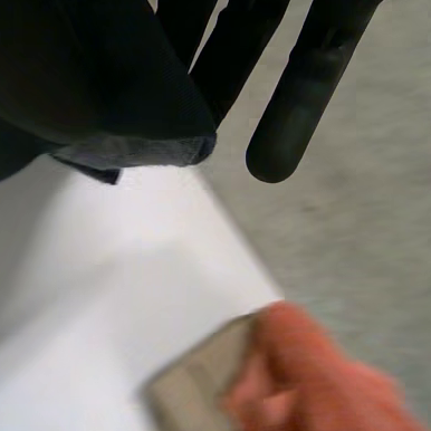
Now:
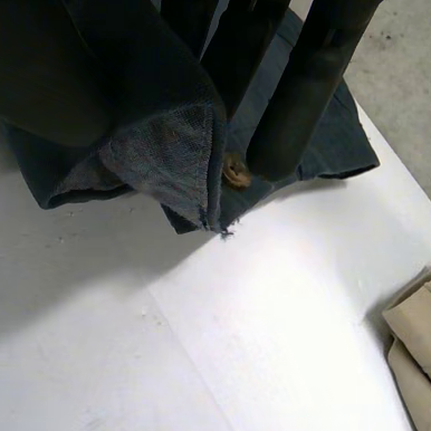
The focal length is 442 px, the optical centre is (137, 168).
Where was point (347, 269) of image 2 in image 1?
[126, 345]
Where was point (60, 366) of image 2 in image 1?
out of view
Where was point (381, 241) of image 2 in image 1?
[176, 307]
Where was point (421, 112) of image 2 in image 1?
[240, 173]
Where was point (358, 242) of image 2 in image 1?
[147, 314]
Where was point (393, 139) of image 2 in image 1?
[219, 196]
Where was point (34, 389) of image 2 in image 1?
out of view
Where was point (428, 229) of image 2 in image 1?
[238, 283]
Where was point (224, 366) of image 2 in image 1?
out of view
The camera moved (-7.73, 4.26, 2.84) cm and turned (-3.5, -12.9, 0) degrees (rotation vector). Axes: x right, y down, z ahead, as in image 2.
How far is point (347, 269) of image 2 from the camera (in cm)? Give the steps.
Same point in image 1: (126, 345)
Lens distortion: small
Without the rotation = (126, 345) rotated by (3.5, 12.9, 0) degrees = (226, 317)
Parallax in x = 226 - 347 = -121 px
Pixels from centre = 226 - 137 = 89 px
Depth = (focal length * move right - pixels from centre * move ahead) / parallax = (442 * (-7.73) - 89 * 2.84) / (-121) = (-3416.66 - 252.76) / (-121) = -3669.42 / (-121) = 30.3 cm
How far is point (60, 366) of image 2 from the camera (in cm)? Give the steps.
Same point in image 1: out of view, so can't triangulate
Depth ≈ 13.5 cm
